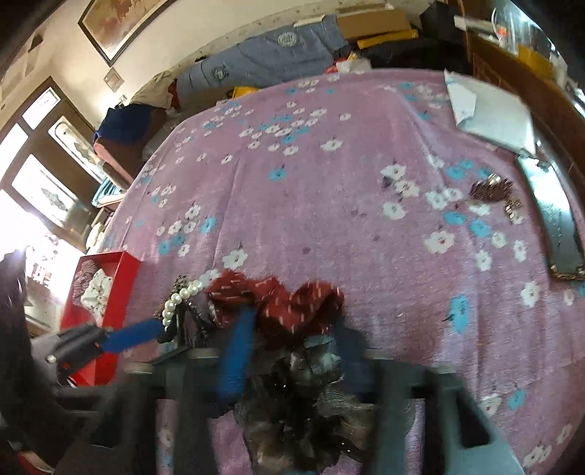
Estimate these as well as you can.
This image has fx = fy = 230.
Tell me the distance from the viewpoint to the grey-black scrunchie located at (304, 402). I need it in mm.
About 110 mm.
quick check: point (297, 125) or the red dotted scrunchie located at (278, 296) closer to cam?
That would be the red dotted scrunchie located at (278, 296).
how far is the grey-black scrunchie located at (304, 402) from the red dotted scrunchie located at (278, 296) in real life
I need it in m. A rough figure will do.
Best guess: 0.07 m.
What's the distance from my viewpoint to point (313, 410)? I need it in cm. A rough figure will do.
Depth: 11 cm.
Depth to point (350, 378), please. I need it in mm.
That's 69 mm.
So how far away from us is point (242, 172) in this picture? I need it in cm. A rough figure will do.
29 cm.
